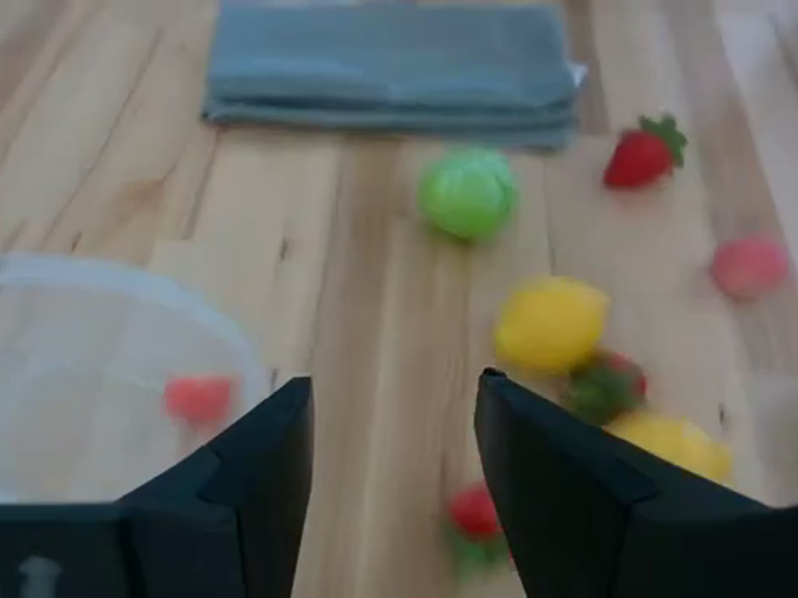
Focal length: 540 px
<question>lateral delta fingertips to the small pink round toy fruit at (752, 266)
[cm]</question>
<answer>19.7cm right</answer>
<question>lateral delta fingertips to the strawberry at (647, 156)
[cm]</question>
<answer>16.1cm right</answer>
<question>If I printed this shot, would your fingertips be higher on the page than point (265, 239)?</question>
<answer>no</answer>
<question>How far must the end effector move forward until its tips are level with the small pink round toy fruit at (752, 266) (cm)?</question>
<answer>16.5cm</answer>
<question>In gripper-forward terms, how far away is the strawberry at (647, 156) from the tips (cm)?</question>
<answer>21.4cm</answer>
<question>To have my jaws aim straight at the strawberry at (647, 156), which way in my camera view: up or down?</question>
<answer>up</answer>
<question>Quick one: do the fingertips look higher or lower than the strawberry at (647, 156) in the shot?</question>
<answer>lower</answer>
